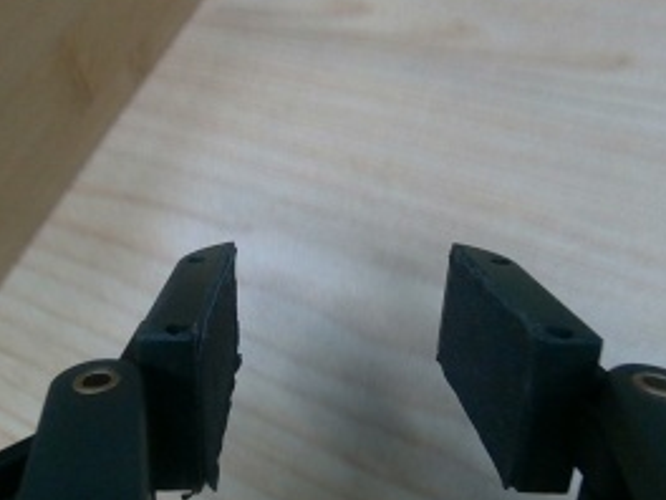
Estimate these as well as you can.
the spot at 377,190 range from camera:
15.4 centimeters.
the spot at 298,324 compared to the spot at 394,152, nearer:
The spot at 298,324.
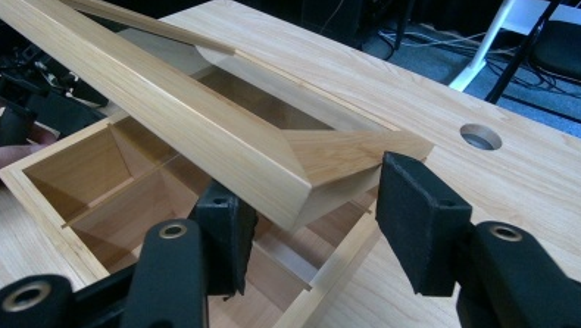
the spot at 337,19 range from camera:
156.7 centimeters.
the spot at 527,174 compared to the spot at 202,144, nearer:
The spot at 202,144.
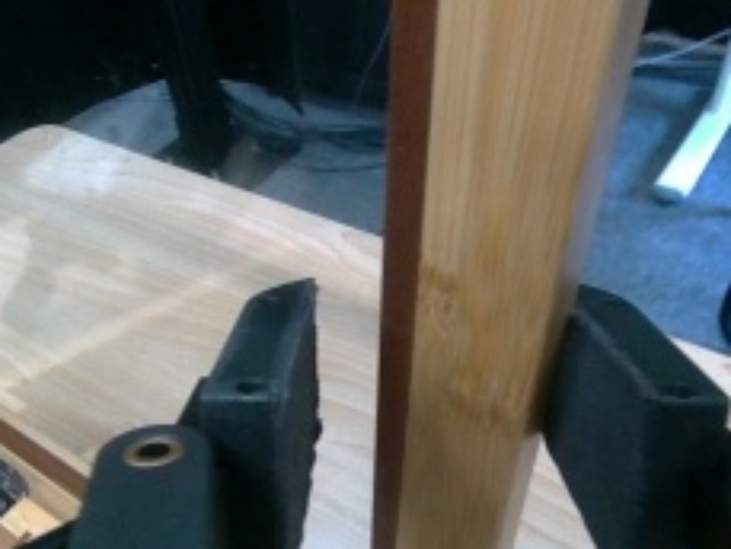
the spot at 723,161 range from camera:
151.4 centimeters.
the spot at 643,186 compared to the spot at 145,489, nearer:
The spot at 145,489.
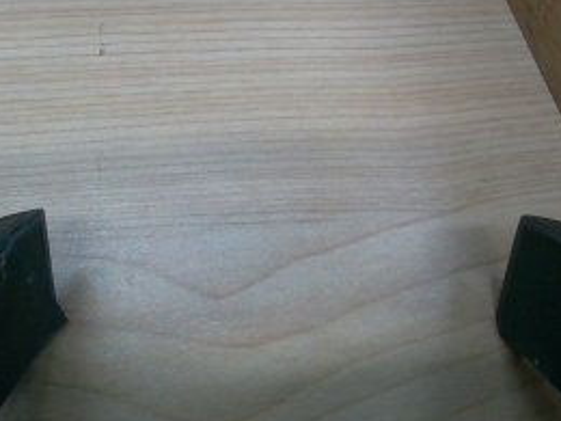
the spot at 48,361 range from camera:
9.4 centimeters.
